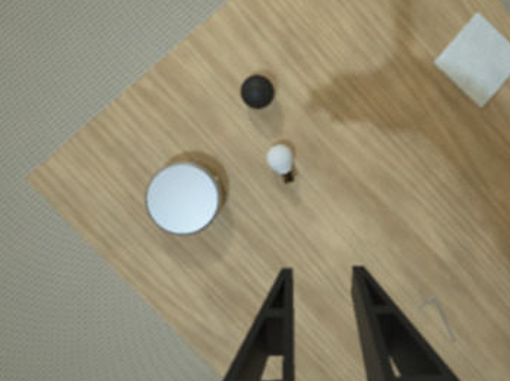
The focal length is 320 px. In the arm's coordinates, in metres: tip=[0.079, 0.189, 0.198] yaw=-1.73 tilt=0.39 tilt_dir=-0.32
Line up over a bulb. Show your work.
Bulb: pixel (281, 161)
Going straight down, the gripper lands at: (289, 188)
Error right in the picture: about -0.010 m
Error up in the picture: about 0.036 m
Picture right, in the arm's axes = (cos(yaw), sin(yaw)) = (cos(-1.73), sin(-1.73)) = (-0.159, -0.987)
Picture up, in the arm's axes = (-sin(yaw), cos(yaw)) = (0.987, -0.159)
Move = error right * picture right + error up * picture up = -0.010 * (-0.159, -0.987) + 0.036 * (0.987, -0.159) = (0.037, 0.004) m
Target = tip + move = (0.079, 0.189) + (0.037, 0.004) = (0.116, 0.193) m
Distance to move = sqrt(0.037^2 + 0.004^2) = 0.037 m
Lined up before the move (within 0.02 m)? 0.037 >= 0.02, so no
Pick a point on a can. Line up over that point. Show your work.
Can: pixel (184, 197)
Going straight down, the gripper lands at: (289, 188)
Error right in the picture: about -0.119 m
Error up in the picture: about -0.002 m
Picture right, in the arm's axes = (cos(yaw), sin(yaw)) = (cos(-1.73), sin(-1.73)) = (-0.159, -0.987)
Picture up, in the arm's axes = (-sin(yaw), cos(yaw)) = (0.987, -0.159)
Move = error right * picture right + error up * picture up = -0.119 * (-0.159, -0.987) + (-0.002) * (0.987, -0.159) = (0.017, 0.118) m
Target = tip + move = (0.079, 0.189) + (0.017, 0.118) = (0.096, 0.307) m
Distance to move = sqrt(0.017^2 + 0.118^2) = 0.119 m
Lined up before the move (within 0.02 m)? 0.119 >= 0.02, so no
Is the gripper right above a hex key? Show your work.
Hex key: pixel (440, 314)
Going straight down, the gripper lands at: (289, 188)
Error right in the picture: about 0.194 m
Error up in the picture: about -0.174 m
Picture right, in the arm's axes = (cos(yaw), sin(yaw)) = (cos(-1.73), sin(-1.73)) = (-0.159, -0.987)
Picture up, in the arm's axes = (-sin(yaw), cos(yaw)) = (0.987, -0.159)
Move = error right * picture right + error up * picture up = 0.194 * (-0.159, -0.987) + (-0.174) * (0.987, -0.159) = (-0.203, -0.164) m
Target = tip + move = (0.079, 0.189) + (-0.203, -0.164) = (-0.124, 0.025) m
Distance to move = sqrt((-0.203)^2 + (-0.164)^2) = 0.261 m
Lined up (within 0.02 m)? 0.261 >= 0.02, so no
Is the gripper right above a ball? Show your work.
Ball: pixel (257, 92)
Going straight down, the gripper lands at: (289, 188)
Error right in the picture: about -0.034 m
Error up in the picture: about 0.113 m
Picture right, in the arm's axes = (cos(yaw), sin(yaw)) = (cos(-1.73), sin(-1.73)) = (-0.159, -0.987)
Picture up, in the arm's axes = (-sin(yaw), cos(yaw)) = (0.987, -0.159)
Move = error right * picture right + error up * picture up = -0.034 * (-0.159, -0.987) + 0.113 * (0.987, -0.159) = (0.117, 0.016) m
Target = tip + move = (0.079, 0.189) + (0.117, 0.016) = (0.196, 0.205) m
Distance to move = sqrt(0.117^2 + 0.016^2) = 0.118 m
Lined up (within 0.02 m)? 0.118 >= 0.02, so no
